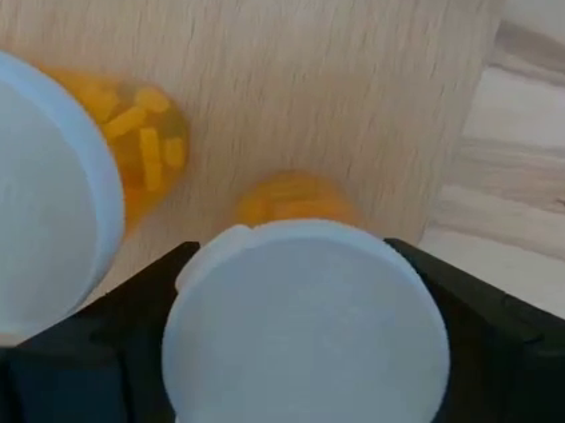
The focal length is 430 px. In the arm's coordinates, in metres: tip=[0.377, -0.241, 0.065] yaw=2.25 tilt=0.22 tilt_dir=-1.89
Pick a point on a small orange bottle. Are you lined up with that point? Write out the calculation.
Small orange bottle: pixel (306, 330)
Spot straight below the gripper: (291, 259)
Gap right in the picture ≈ 0.003 m
Gap up in the picture ≈ 0.007 m (as if seen from straight overhead; perspective puts the point's pixel below the landing spot)
Picture right, in the arm's axes = (cos(yaw), sin(yaw)) = (cos(2.25), sin(2.25)) = (-0.628, 0.778)
Picture up, in the arm's axes = (-sin(yaw), cos(yaw)) = (-0.778, -0.628)
Move = gap right * picture right + gap up * picture up = 0.003 * (-0.628, 0.778) + 0.007 * (-0.778, -0.628) = (-0.007, -0.002) m
Goal = tip + move = (0.377, -0.241) + (-0.007, -0.002) = (0.370, -0.243) m
Length of the move = sqrt((-0.007)^2 + (-0.002)^2) = 0.007 m
Lined up (within 0.02 m)? 0.007 < 0.02, so yes
